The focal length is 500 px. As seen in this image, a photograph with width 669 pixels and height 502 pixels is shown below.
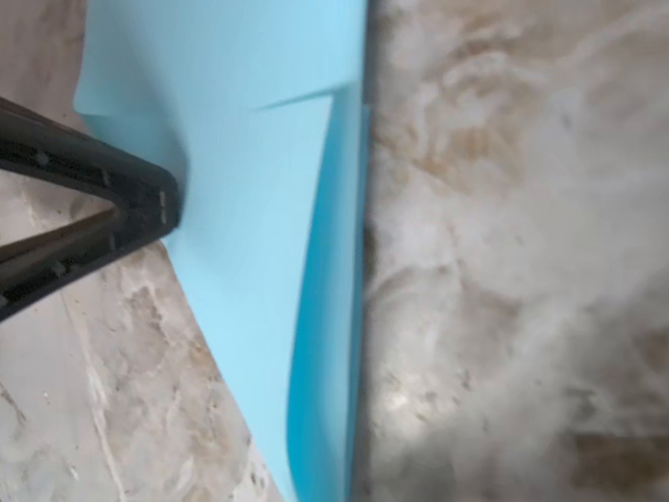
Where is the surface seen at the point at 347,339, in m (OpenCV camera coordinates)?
(0.002, 0.018, 0.104)

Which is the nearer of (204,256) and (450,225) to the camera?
(450,225)

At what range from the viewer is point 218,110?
0.403 ft

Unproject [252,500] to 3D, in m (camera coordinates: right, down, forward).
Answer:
(-0.023, 0.063, 0.127)

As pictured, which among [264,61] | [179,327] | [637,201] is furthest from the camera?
[179,327]

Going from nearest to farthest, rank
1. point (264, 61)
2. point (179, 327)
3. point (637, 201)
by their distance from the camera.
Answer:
1. point (637, 201)
2. point (264, 61)
3. point (179, 327)

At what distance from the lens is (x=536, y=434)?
89 mm

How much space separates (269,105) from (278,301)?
0.135 ft

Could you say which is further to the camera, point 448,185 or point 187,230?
point 187,230

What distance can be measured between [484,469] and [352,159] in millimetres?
61

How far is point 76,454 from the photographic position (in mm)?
177

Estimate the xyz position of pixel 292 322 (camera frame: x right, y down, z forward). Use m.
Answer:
(-0.010, 0.016, 0.112)

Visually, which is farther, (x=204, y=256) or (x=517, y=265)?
(x=204, y=256)

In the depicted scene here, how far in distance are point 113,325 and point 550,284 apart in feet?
0.427

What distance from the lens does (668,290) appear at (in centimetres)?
7.9

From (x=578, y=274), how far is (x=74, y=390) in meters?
0.169

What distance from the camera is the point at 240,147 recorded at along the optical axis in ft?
0.392

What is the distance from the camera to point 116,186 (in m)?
0.119

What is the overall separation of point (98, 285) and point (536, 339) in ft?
0.443

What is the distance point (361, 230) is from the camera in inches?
4.12

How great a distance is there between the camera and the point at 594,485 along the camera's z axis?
8.5 centimetres

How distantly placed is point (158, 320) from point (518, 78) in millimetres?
109

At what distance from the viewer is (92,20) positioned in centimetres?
14.9
